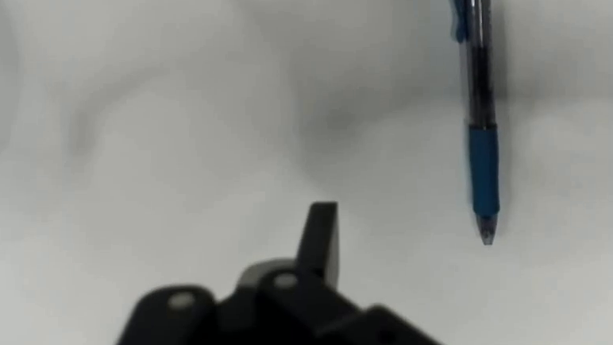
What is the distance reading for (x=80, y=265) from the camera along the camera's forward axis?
277 millimetres

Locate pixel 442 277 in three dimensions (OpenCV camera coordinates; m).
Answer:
(0.062, 0.047, 0.259)

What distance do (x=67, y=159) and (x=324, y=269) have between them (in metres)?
0.167

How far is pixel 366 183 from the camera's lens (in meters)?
0.246

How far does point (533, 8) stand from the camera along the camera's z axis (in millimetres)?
211

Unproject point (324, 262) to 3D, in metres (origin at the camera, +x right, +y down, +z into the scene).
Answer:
(0.004, 0.020, 0.128)

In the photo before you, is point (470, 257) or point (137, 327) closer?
point (137, 327)

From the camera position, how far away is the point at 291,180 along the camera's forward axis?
0.817ft

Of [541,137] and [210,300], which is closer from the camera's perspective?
[210,300]

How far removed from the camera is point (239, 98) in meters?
0.238

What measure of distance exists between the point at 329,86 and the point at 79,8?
0.098 metres

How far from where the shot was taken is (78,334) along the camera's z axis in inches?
11.49

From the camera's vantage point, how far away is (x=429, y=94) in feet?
0.750

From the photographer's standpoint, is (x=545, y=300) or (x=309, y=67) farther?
(x=545, y=300)

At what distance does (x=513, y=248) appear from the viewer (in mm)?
250

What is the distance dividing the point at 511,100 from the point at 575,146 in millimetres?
34

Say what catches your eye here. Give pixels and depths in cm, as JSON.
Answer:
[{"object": "slim dark-blue plastic pen", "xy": [479, 85], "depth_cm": 22.0}]

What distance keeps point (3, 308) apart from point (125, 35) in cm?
14.5
